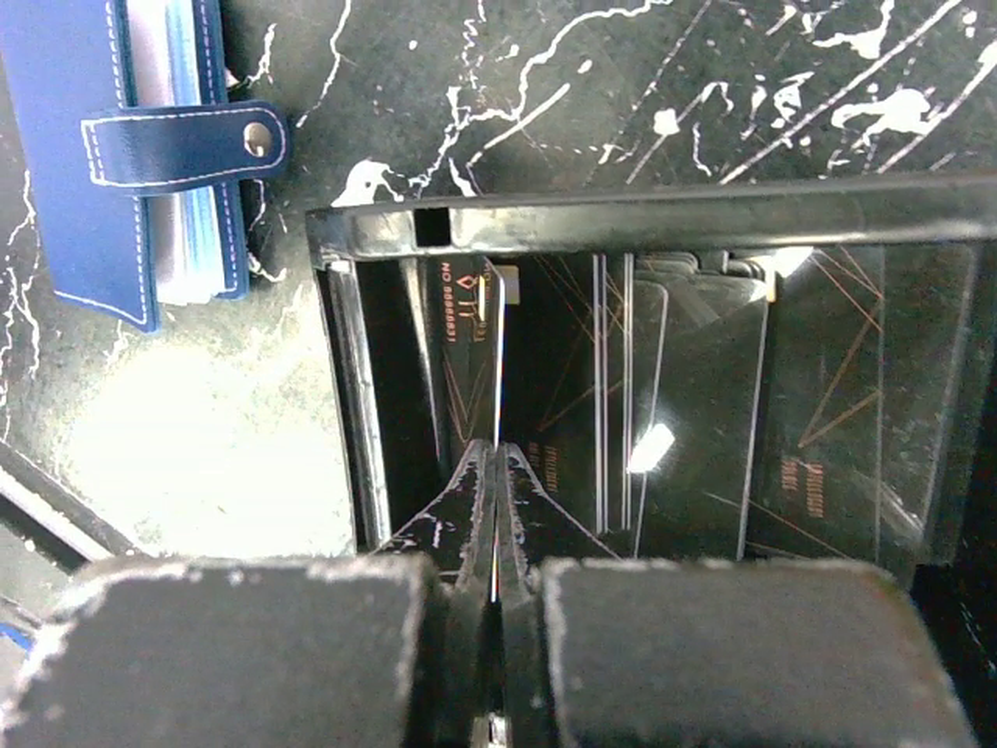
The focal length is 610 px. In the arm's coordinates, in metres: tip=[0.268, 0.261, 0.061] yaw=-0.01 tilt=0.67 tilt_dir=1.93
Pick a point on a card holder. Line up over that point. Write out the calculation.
Card holder: at (105, 156)
Spot straight below the gripper: (527, 422)
Gap right in the picture ≈ -0.115 m
Gap up in the picture ≈ 0.075 m
Picture right, in the arm's axes = (cos(yaw), sin(yaw)) = (cos(-0.01), sin(-0.01)) = (1.000, -0.010)
Picture up, in the arm's axes = (-sin(yaw), cos(yaw)) = (0.010, 1.000)
Move = gap right · picture right + gap up · picture up = -0.115 · (1.000, -0.010) + 0.075 · (0.010, 1.000) = (-0.114, 0.076) m
Goal = tip + move = (0.268, 0.261) + (-0.114, 0.076) = (0.154, 0.337) m
Distance to move = √((-0.114)² + 0.076²) = 0.137 m
Already lined up (within 0.02 m)? 0.137 ≥ 0.02, so no
